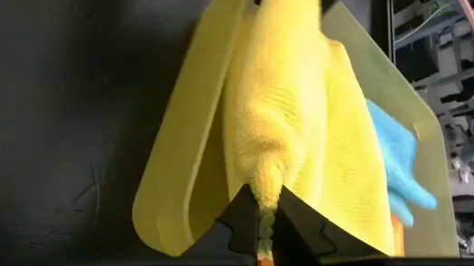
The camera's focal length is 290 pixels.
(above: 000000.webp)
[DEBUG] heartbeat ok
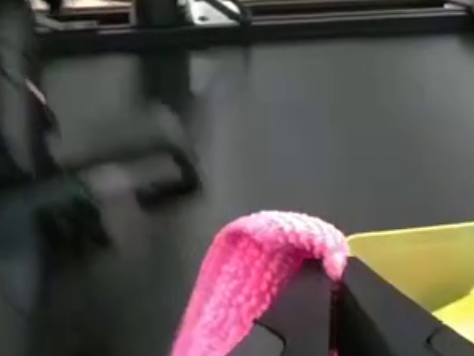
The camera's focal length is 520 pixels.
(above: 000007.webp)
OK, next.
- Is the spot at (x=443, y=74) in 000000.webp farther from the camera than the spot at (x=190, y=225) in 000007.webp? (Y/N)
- Y
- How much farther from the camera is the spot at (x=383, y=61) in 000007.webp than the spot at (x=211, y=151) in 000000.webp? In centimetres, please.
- 34.0 centimeters
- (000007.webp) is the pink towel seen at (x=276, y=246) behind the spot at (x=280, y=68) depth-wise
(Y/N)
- N
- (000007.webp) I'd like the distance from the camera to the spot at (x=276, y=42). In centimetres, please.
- Approx. 55.2 centimeters
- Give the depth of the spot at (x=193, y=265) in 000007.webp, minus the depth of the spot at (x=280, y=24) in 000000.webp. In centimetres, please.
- 19.1 centimeters
